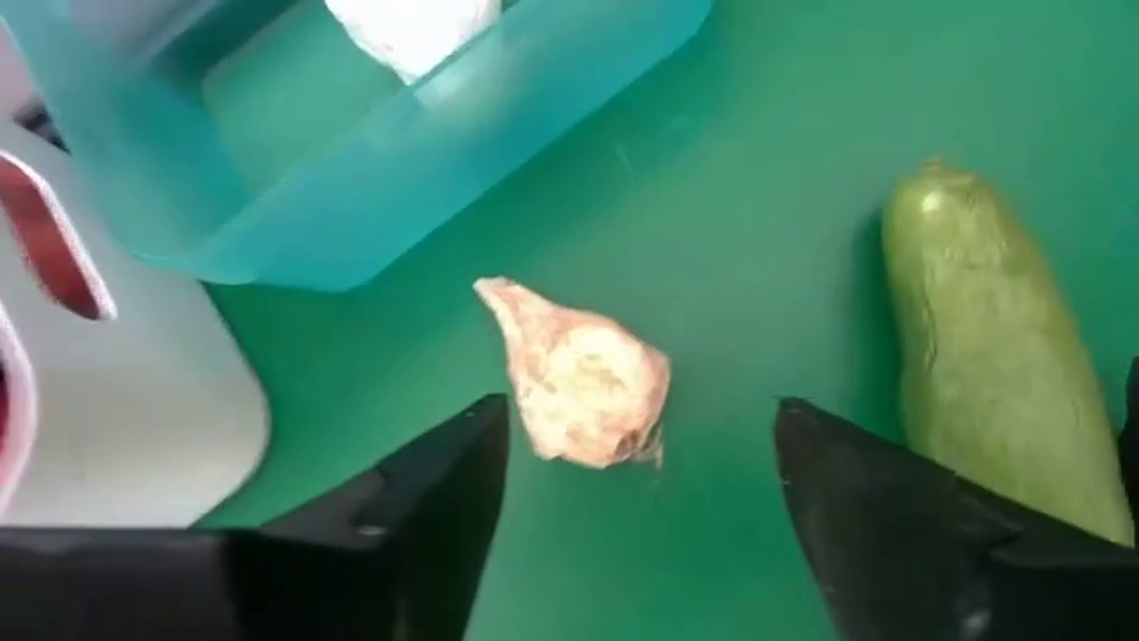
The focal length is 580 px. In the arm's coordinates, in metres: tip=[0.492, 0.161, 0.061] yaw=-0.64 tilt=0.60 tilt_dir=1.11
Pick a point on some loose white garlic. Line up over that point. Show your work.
Loose white garlic: at (579, 378)
Going straight down, the gripper lands at: (633, 434)
Offset right in the picture ≈ -0.012 m
Offset up in the picture ≈ 0.013 m
Picture right, in the arm's axes = (cos(yaw), sin(yaw)) = (cos(-0.64), sin(-0.64)) = (0.802, -0.597)
Picture up, in the arm's axes = (-sin(yaw), cos(yaw)) = (0.597, 0.802)
Move = offset right × picture right + offset up × picture up = -0.012 × (0.802, -0.597) + 0.013 × (0.597, 0.802) = (-0.002, 0.018) m
Goal = tip + move = (0.492, 0.161) + (-0.002, 0.018) = (0.490, 0.179) m
Distance to move = √((-0.002)² + 0.018²) = 0.018 m
Lined up before the move (within 0.02 m)? 0.018 < 0.02, so yes
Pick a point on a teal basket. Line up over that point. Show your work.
Teal basket: at (428, 161)
Going straight down, the gripper lands at: (633, 434)
Offset right in the picture ≈ -0.052 m
Offset up in the picture ≈ 0.072 m
Picture right, in the arm's axes = (cos(yaw), sin(yaw)) = (cos(-0.64), sin(-0.64)) = (0.802, -0.597)
Picture up, in the arm's axes = (-sin(yaw), cos(yaw)) = (0.597, 0.802)
Move = offset right × picture right + offset up × picture up = -0.052 × (0.802, -0.597) + 0.072 × (0.597, 0.802) = (0.001, 0.089) m
Goal = tip + move = (0.492, 0.161) + (0.001, 0.089) = (0.493, 0.250) m
Distance to move = √(0.001² + 0.089²) = 0.089 m
Lined up before the move (within 0.02 m)? 0.089 ≥ 0.02, so no
